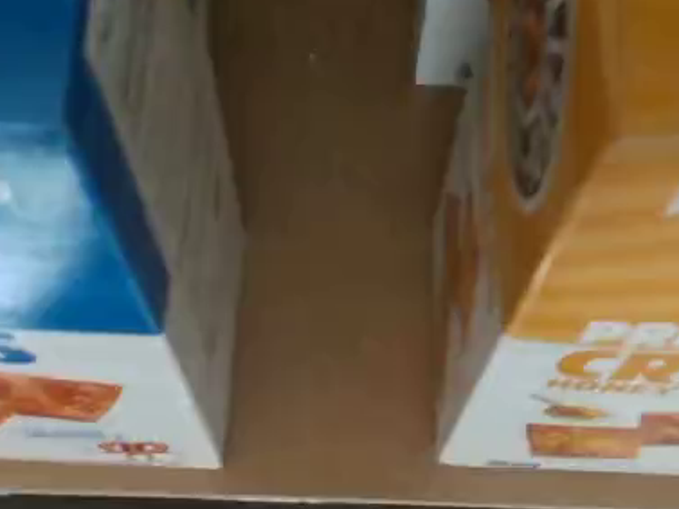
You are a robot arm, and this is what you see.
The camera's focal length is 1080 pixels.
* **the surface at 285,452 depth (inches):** 12.6
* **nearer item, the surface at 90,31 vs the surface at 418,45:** surface at 90,31
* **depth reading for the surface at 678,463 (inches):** 11.7
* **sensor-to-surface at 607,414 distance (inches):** 9.6
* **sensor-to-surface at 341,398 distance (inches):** 12.8
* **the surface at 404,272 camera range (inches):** 13.4
